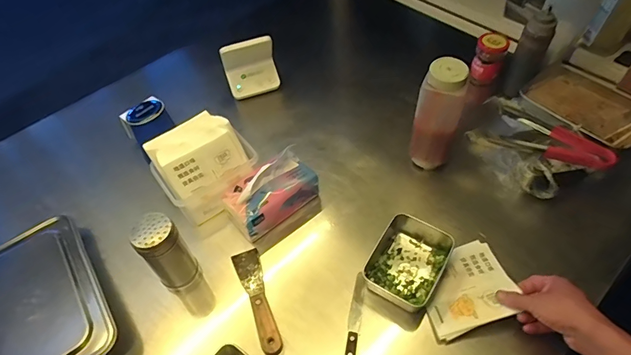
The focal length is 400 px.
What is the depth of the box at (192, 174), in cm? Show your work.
Edges: (167, 131), (221, 212)
True size ≈ 18.4 cm
Apparent size = √((221 − 167)² + (212 − 131)²) = 97 px
Distance = focal length × true size / apparent size = 400 × 18.4 / 97 = 75.9 cm
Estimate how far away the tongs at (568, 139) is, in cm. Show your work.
Edges: (489, 135), (608, 168)
True size ≈ 22.9 cm
Apparent size = √((608 − 489)² + (168 − 135)²) = 123 px
Distance = focal length × true size / apparent size = 400 × 22.9 / 123 = 74.5 cm
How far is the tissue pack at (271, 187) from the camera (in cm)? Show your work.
Edges: (237, 226), (314, 171)
True size ≈ 17.2 cm
Apparent size = √((314 − 237)² + (226 − 171)²) = 95 px
Distance = focal length × true size / apparent size = 400 × 17.2 / 95 = 72.4 cm
